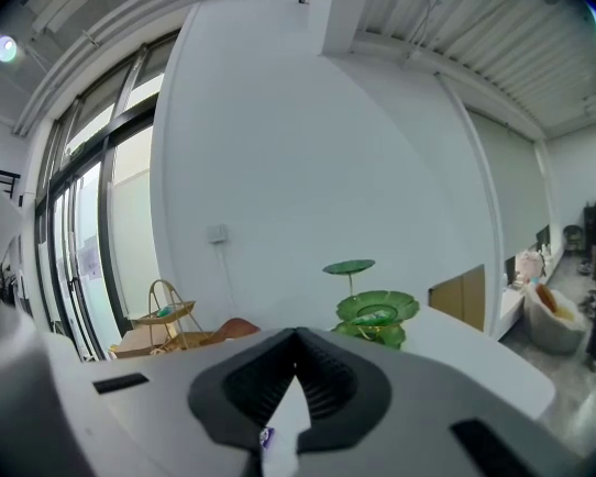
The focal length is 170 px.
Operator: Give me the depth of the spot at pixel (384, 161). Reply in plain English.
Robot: It's 31.8 inches away.
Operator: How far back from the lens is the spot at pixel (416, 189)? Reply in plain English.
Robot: Estimated at 32.0 inches.
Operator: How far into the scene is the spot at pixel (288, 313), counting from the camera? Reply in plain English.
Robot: Looks like 29.8 inches.
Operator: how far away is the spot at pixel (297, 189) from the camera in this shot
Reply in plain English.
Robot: Somewhere near 30.7 inches.
